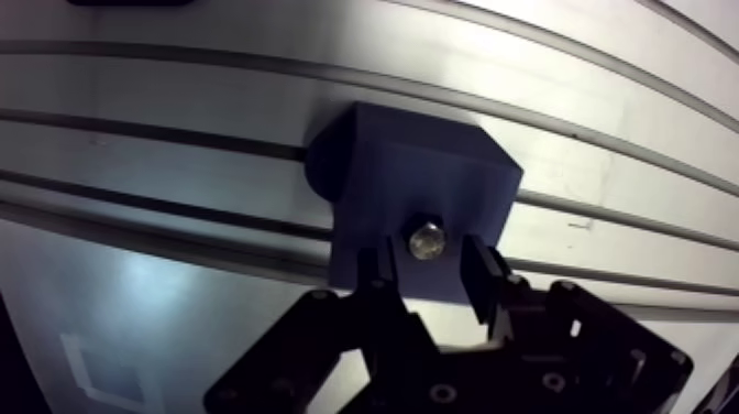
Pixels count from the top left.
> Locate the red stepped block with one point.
This photo doesn't show any red stepped block.
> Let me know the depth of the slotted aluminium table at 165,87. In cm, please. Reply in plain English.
22.1 cm or so.
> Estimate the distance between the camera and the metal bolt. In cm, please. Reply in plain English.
I'd estimate 17.4 cm.
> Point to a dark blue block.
409,187
